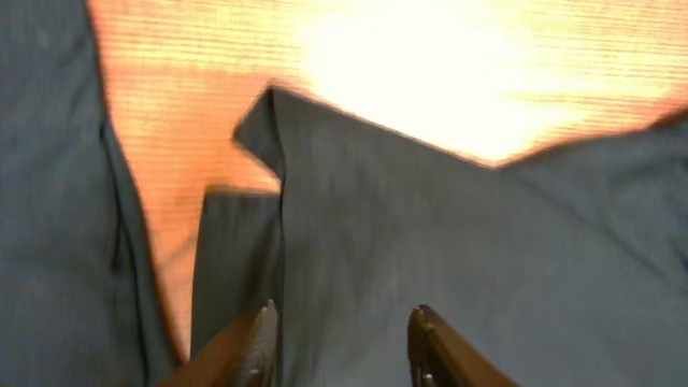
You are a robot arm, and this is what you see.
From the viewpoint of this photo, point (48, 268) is 17.1 cm away.
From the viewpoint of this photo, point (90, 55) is 17.2 cm away.
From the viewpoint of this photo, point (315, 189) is 20.1 cm away.
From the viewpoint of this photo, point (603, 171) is 22.6 cm away.
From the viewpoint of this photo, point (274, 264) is 19.9 cm away.
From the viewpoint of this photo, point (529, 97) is 21.6 cm away.
